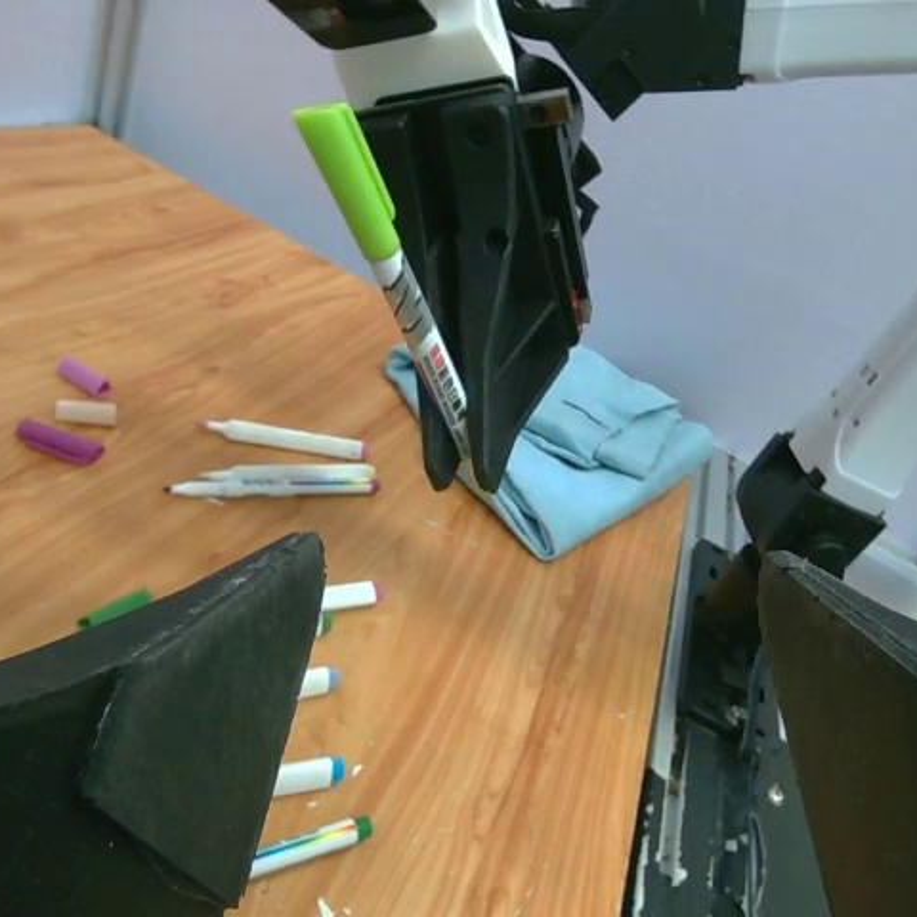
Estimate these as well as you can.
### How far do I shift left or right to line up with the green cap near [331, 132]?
Looks like 5.2 cm left.

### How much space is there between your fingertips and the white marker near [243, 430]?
Something like 38.0 cm.

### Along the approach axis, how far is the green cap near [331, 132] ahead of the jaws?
Approximately 9.3 cm.

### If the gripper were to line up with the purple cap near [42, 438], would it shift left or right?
Left.

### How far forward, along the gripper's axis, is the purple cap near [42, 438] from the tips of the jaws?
Around 17.9 cm forward.

